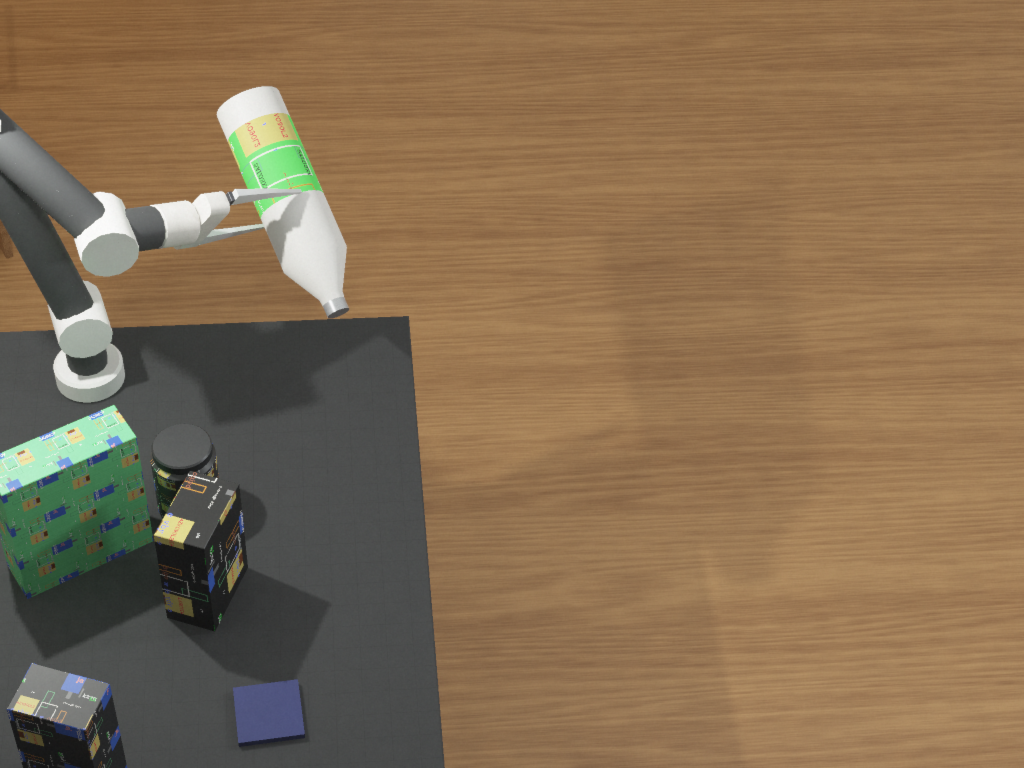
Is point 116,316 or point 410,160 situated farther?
point 410,160

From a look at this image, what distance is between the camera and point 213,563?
220.9cm

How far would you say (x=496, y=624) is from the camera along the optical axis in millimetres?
3059

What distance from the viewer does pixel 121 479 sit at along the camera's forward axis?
225.9 centimetres

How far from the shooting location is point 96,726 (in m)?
2.00

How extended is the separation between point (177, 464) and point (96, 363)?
274mm

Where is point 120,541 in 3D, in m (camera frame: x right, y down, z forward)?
(-0.482, 0.194, 2.333)

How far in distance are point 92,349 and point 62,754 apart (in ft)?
2.05

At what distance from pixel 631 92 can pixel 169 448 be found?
194.2cm

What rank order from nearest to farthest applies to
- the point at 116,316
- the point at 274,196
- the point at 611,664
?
1. the point at 274,196
2. the point at 611,664
3. the point at 116,316

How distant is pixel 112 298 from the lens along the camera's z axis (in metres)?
3.53

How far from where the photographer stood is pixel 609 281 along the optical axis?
142.14 inches

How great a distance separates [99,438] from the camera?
7.287 ft

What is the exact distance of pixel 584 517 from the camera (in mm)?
3216

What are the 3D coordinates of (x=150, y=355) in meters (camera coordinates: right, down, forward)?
(-0.493, -0.039, 2.587)

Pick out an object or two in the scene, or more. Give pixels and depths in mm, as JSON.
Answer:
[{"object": "tile", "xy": [268, 713], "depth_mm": 2196}]

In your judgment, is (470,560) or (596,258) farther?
(596,258)

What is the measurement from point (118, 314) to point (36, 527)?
1319mm
